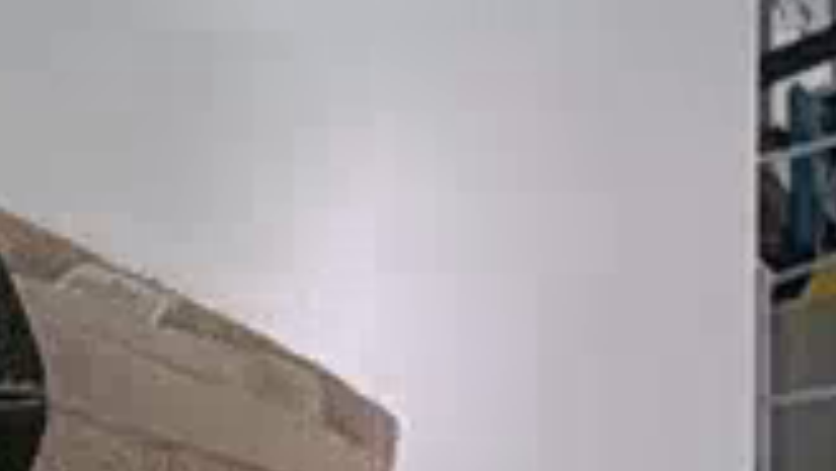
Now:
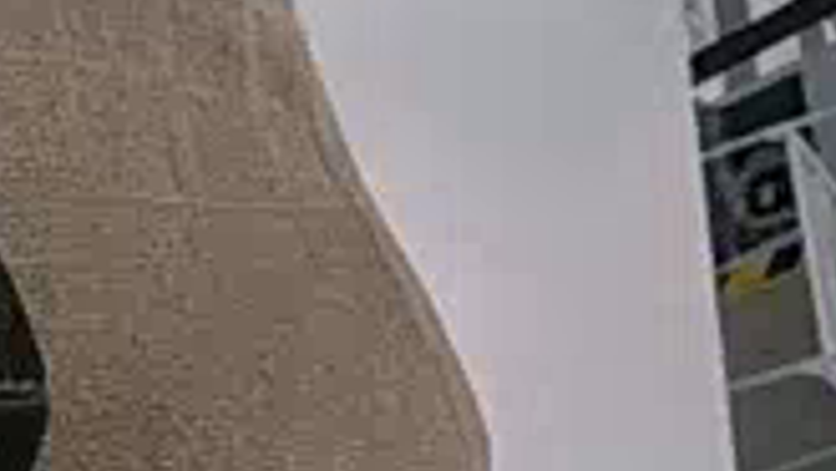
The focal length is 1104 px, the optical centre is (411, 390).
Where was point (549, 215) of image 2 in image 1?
[565, 300]
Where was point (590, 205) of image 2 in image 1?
[617, 284]
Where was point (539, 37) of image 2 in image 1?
[580, 85]
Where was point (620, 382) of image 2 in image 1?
out of view
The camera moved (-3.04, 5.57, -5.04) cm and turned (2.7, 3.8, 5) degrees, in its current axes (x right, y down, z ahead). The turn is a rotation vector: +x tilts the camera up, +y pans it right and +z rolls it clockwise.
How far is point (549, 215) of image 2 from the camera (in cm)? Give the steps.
Match in image 1: (565, 300)
Lens distortion: small
Corrected for the turn = (565, 300) rotated by (-2.7, -3.8, -5) degrees = (485, 343)
Disparity in y = 343 - 215 = 128 px
Pixels from centre = 343 - 390 = -47 px
Depth = (focal length * move down - pixels from centre * move ahead) / disparity = (1104 * 5.57 - (-47) * (-5.04)) / 128 = (6149.28 - 236.88) / 128 = 5912.4 / 128 = 46.2 cm
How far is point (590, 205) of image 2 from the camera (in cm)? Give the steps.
Match in image 1: (617, 284)
Lens distortion: small
Corrected for the turn = (617, 284) rotated by (-2.7, -3.8, -5) degrees = (534, 323)
Disparity in y = 323 - 205 = 118 px
Pixels from centre = 323 - 390 = -67 px
Depth = (focal length * move down - pixels from centre * move ahead) / disparity = (1104 * 5.57 - (-67) * (-5.04)) / 118 = (6149.28 - 337.68) / 118 = 5811.6 / 118 = 49.3 cm
